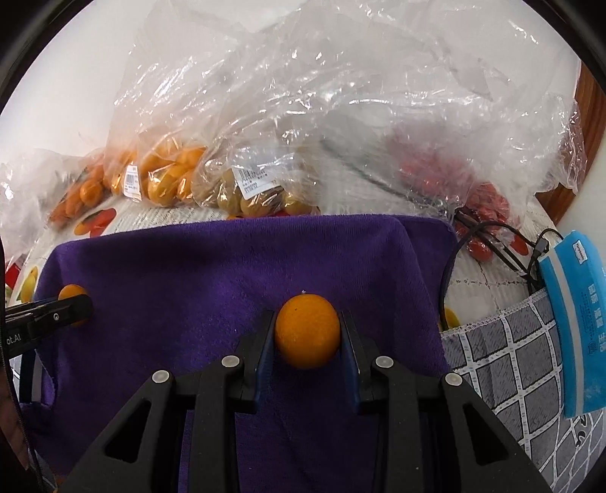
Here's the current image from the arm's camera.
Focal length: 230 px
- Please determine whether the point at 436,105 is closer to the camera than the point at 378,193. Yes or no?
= Yes
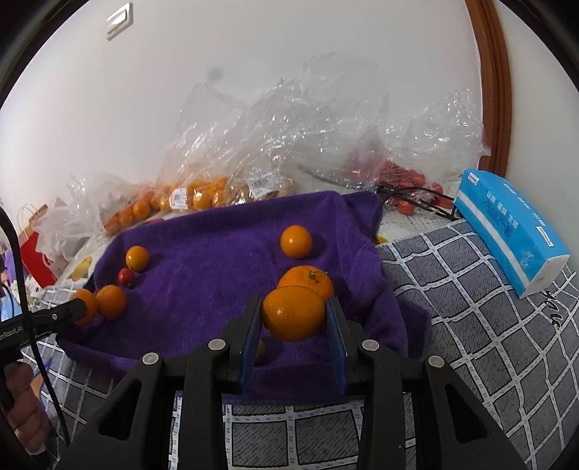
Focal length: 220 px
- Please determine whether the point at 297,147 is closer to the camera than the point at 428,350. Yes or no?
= No
